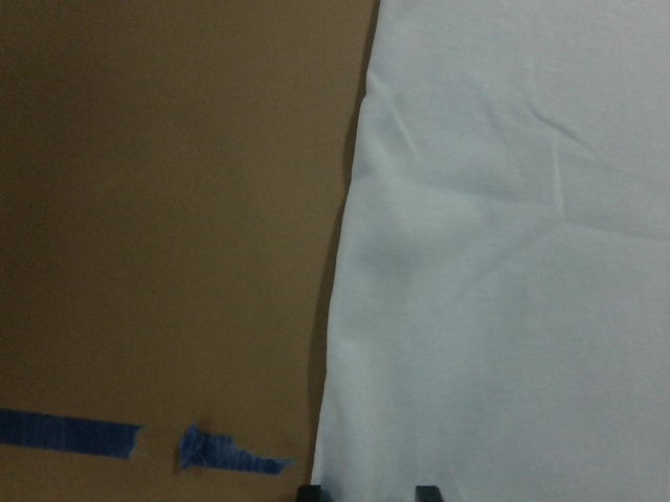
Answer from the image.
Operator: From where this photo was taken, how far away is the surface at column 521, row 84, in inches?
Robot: It's roughly 7.4 inches from the lens.
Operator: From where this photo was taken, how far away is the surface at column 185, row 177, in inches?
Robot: It's roughly 6.4 inches from the lens.
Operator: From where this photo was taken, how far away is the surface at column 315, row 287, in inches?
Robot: It's roughly 6.5 inches from the lens.
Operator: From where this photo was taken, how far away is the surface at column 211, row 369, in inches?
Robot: It's roughly 6.2 inches from the lens.
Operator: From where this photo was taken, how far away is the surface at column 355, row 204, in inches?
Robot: It's roughly 6.7 inches from the lens.
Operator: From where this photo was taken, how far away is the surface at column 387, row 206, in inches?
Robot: It's roughly 6.8 inches from the lens.
